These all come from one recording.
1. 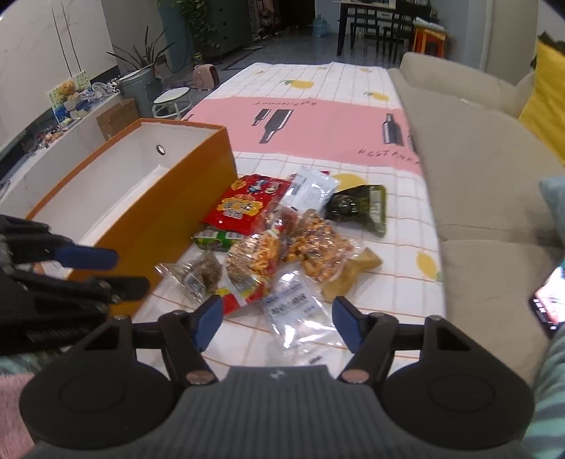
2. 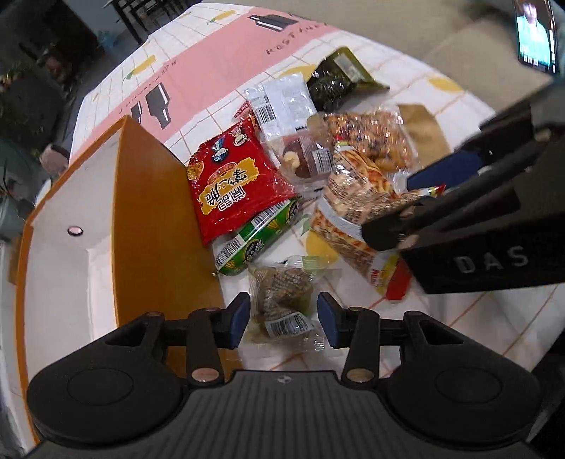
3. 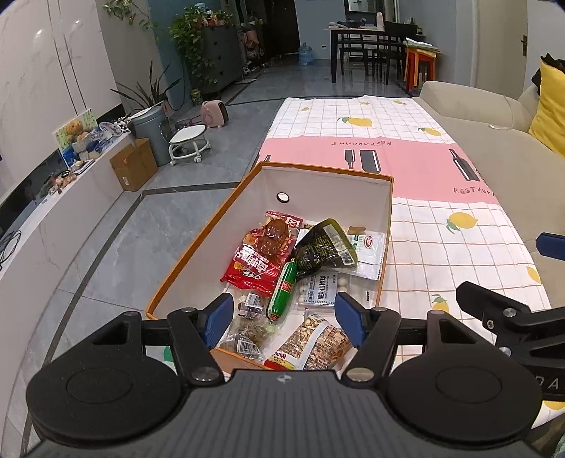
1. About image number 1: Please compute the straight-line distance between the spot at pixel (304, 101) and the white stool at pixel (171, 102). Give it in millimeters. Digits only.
1253
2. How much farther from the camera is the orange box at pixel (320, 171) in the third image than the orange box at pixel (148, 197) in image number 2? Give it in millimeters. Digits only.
217
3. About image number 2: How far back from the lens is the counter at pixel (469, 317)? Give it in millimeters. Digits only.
152
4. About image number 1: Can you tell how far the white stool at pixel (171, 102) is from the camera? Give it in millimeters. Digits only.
1466
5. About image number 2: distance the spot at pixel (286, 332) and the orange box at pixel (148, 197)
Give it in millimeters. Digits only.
133
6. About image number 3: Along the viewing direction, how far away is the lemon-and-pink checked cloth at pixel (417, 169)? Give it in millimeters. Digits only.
556
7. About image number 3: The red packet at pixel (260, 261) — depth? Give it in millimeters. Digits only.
360
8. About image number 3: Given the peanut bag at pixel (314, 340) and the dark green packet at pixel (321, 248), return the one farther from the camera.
dark green packet
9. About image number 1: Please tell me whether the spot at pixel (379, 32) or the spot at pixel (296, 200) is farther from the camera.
spot at pixel (379, 32)
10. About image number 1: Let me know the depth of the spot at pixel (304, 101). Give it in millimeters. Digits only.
632
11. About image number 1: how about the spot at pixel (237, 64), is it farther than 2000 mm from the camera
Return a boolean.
True
